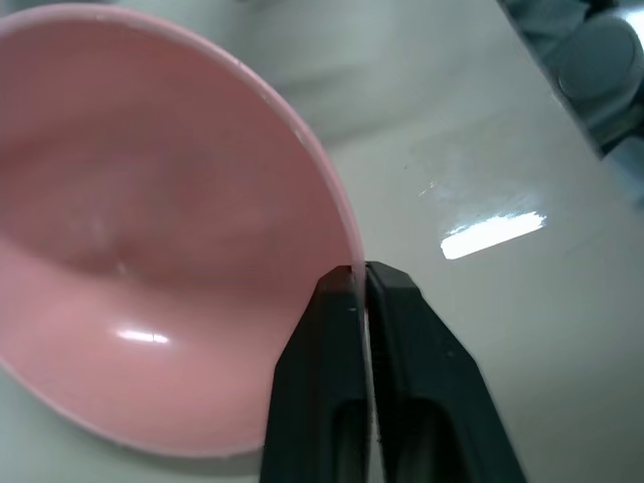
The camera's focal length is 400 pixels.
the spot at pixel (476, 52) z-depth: 20.4 cm
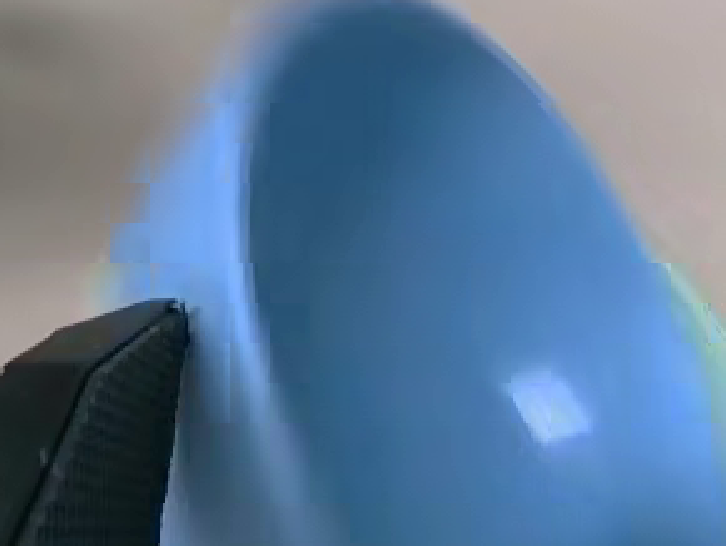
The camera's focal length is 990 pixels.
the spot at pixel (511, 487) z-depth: 16.1 cm
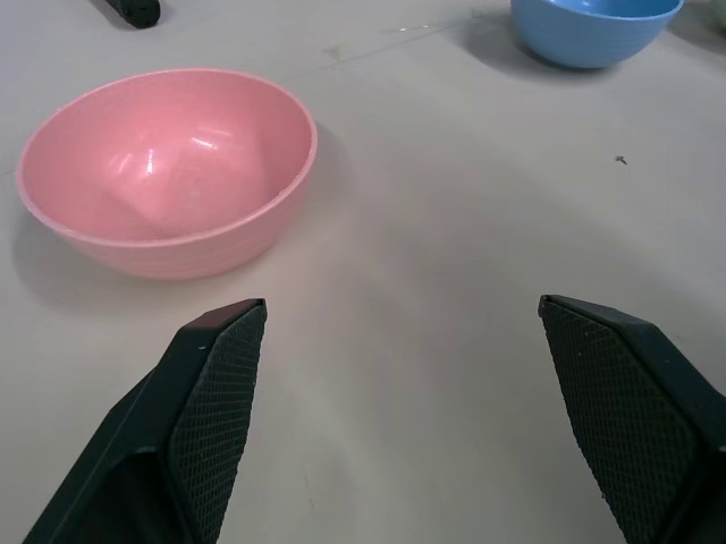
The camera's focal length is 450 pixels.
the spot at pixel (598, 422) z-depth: 7.9 cm
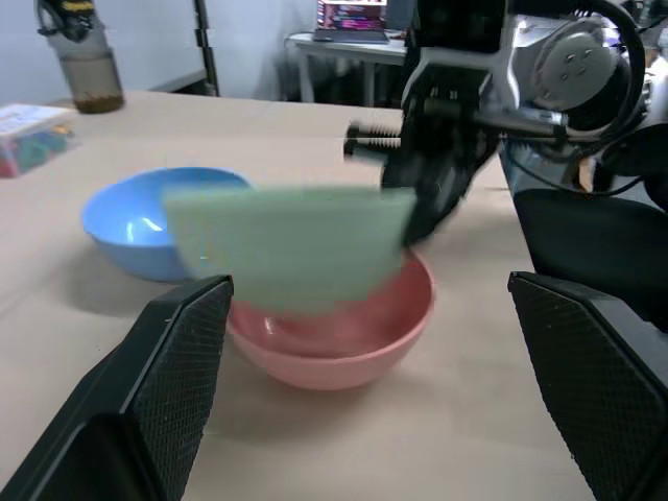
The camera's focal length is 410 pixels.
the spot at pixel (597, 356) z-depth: 6.9 cm
